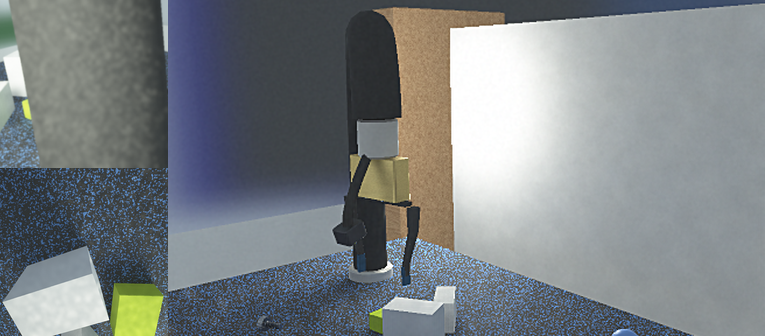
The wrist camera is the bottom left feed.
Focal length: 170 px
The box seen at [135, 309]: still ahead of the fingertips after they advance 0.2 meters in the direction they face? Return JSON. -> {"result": false}
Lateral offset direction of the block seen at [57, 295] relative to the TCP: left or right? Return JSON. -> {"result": "left"}
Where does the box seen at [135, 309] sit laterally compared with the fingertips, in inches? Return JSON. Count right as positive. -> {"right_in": 2.6}
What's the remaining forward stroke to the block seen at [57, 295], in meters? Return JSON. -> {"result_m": 0.049}
